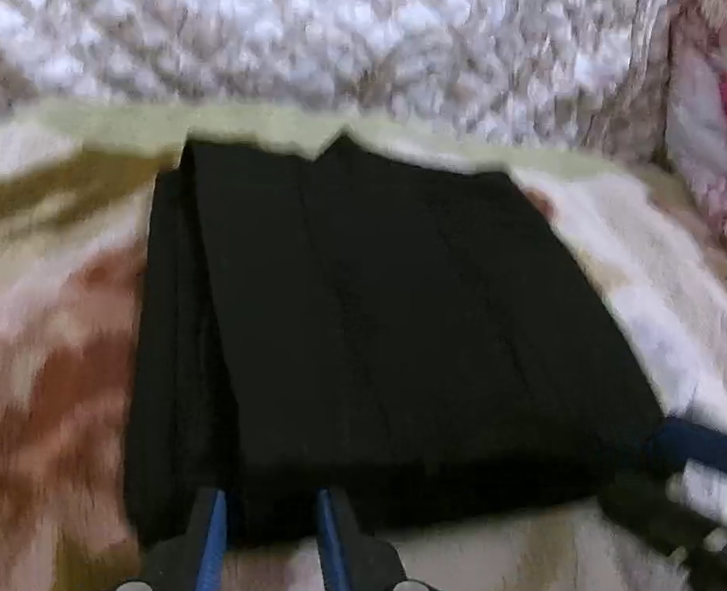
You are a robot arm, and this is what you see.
In this picture, how far from the camera is the surface at (134, 31)? 30.9 centimetres
Kindly provide the distance between the surface at (134, 31) and the surface at (588, 202). 38.6 centimetres
Now find how far the surface at (318, 468) is from the surface at (425, 283). 9.8 centimetres
So how far away from us is the surface at (588, 202) in this picture? 38.1 centimetres
Estimate depth: the surface at (542, 1). 37.8 centimetres
Farther one, the surface at (647, 500) or the surface at (539, 288)? the surface at (539, 288)
Tell me how far into the scene the surface at (425, 283) sits, measured from the camera. 19.4 centimetres
